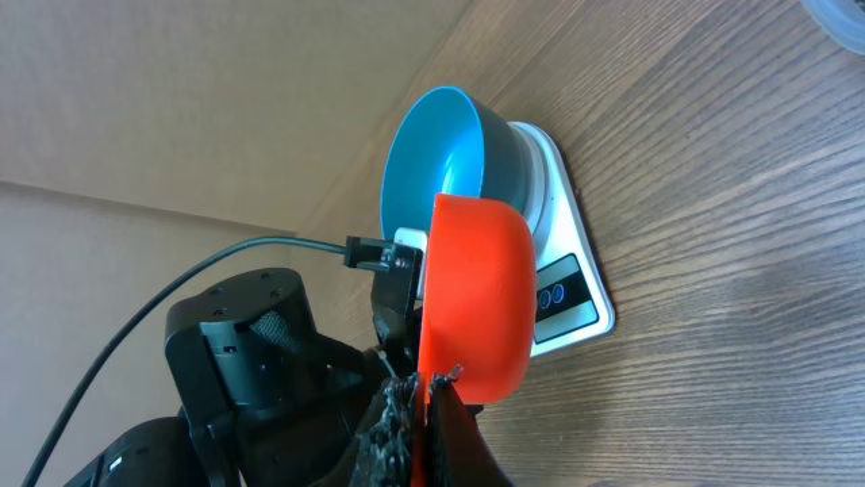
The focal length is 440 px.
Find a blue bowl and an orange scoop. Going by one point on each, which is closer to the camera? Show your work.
Blue bowl: pixel (454, 153), depth ≈ 43.7 cm
Orange scoop: pixel (479, 295), depth ≈ 10.7 cm
Depths: 10.7 < 43.7
Closer to the camera: orange scoop
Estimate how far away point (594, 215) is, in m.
0.350
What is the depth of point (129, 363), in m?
0.817
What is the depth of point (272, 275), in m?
0.237
